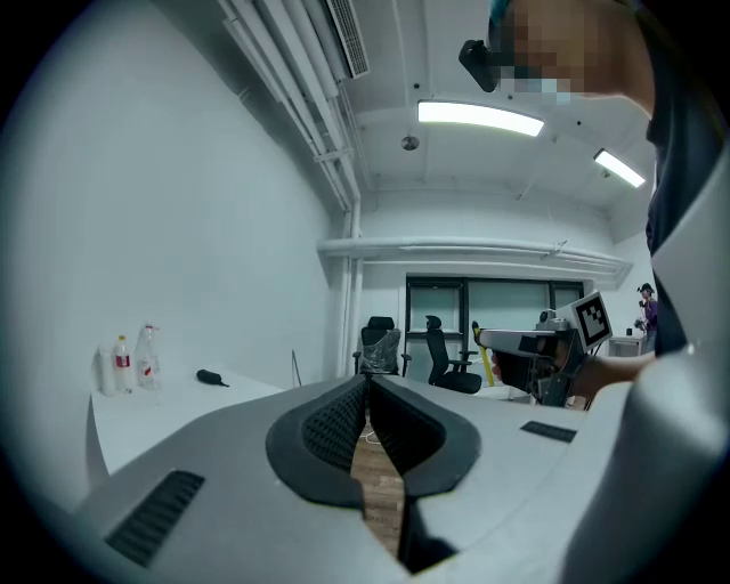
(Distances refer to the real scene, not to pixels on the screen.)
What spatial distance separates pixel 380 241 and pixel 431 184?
5.278ft

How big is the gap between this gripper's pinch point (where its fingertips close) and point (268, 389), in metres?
1.050

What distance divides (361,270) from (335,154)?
151.8cm

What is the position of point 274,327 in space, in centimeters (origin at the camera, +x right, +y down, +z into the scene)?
(-87.3, 35.1, 148.5)

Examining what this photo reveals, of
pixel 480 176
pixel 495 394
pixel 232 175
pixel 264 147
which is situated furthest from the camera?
pixel 480 176

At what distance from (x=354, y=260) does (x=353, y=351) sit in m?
1.346

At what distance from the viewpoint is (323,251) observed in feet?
7.722

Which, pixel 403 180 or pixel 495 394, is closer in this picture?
pixel 495 394

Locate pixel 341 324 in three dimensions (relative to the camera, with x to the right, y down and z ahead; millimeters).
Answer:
(-354, 471, 2344)

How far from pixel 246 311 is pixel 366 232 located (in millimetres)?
1983

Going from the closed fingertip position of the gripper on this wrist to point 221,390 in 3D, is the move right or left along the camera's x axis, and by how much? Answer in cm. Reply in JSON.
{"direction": "left", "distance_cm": 76.6}

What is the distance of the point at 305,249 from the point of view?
79.26 inches

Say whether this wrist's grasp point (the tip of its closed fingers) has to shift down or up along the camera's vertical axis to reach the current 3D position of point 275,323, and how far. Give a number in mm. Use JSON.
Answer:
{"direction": "down", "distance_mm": 258}

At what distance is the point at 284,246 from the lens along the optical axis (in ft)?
5.339

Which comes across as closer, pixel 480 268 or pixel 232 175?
pixel 232 175

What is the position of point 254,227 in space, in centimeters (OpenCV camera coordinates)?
(-92.4, -52.2, 122.4)

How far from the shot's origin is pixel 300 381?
179.7cm

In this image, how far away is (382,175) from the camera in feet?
8.630

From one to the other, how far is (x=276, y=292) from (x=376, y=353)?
1.458 meters

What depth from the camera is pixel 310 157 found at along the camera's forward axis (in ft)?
6.392

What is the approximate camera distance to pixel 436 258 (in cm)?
249.9

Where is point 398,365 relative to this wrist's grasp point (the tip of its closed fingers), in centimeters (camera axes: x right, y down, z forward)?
(43.3, 99.4, 215.4)

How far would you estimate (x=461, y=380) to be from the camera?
1.735 m

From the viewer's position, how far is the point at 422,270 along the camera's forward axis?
2522 millimetres

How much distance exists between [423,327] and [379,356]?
935 mm

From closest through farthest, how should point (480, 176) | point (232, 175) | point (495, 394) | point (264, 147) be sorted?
point (232, 175) < point (264, 147) < point (495, 394) < point (480, 176)
